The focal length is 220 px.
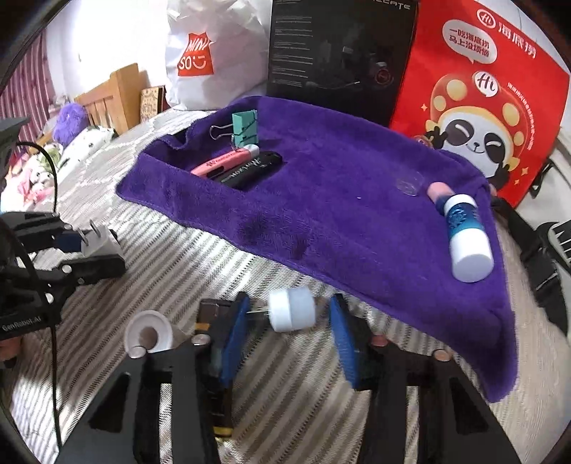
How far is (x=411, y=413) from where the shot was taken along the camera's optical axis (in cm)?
8.3

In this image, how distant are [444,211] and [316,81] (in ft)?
0.828

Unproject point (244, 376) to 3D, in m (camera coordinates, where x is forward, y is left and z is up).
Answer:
(0.098, 0.024, -0.070)

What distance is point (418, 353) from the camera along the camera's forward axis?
10.6cm

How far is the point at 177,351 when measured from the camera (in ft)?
0.218

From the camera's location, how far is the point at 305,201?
17.6 centimetres

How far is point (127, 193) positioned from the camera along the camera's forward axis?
175mm

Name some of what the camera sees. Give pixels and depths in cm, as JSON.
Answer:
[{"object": "small round plug", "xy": [293, 309], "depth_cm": 10.4}]

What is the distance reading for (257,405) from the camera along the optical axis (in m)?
0.089

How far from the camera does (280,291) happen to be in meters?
0.110

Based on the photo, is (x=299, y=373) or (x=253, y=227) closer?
(x=299, y=373)

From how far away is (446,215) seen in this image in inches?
6.43

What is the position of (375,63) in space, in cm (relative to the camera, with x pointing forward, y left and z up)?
(20.0, -11.1, 23.5)

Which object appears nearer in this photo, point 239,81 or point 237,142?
point 237,142

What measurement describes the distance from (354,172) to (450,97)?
168 mm

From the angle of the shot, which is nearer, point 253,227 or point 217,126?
point 253,227

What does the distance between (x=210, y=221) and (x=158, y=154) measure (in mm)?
107

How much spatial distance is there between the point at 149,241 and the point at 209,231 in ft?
0.173
